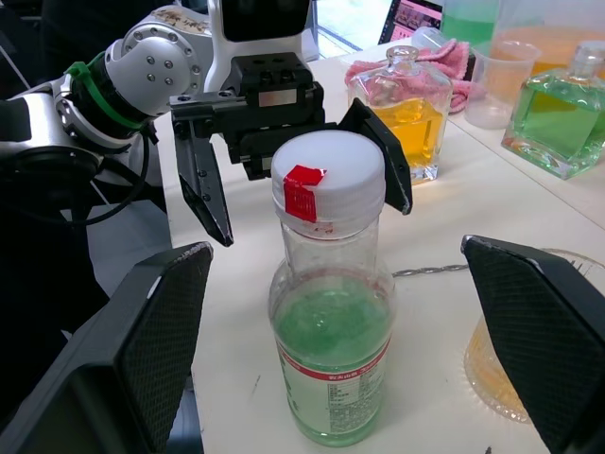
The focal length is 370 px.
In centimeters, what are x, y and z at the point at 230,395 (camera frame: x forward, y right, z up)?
(25.3, -5.0, -11.7)

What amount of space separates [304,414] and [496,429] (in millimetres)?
124

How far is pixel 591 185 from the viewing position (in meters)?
0.396

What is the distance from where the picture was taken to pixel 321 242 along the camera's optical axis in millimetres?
128

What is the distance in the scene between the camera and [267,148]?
19.7 cm

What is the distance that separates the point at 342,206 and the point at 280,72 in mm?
98

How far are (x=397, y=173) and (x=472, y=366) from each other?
152mm

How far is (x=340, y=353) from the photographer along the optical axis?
0.160 meters

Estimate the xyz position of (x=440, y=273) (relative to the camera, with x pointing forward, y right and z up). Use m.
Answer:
(0.318, 0.118, -0.042)

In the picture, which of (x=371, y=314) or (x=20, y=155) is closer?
(x=371, y=314)

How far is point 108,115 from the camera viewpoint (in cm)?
26.9

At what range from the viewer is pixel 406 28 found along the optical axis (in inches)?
41.72

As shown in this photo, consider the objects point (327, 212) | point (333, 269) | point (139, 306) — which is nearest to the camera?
point (139, 306)

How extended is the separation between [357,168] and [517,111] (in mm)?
402

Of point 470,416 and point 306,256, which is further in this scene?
point 470,416

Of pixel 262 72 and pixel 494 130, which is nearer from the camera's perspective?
pixel 262 72

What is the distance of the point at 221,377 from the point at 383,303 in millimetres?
154

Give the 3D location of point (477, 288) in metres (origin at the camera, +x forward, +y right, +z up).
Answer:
(0.097, 0.046, -0.017)

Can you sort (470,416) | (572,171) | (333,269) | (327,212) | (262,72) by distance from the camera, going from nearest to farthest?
(327,212), (333,269), (262,72), (470,416), (572,171)

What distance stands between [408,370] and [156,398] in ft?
0.753

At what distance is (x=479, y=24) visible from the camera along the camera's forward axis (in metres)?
0.590

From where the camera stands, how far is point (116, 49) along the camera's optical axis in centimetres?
25.1

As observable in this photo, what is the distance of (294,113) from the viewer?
19.3 centimetres
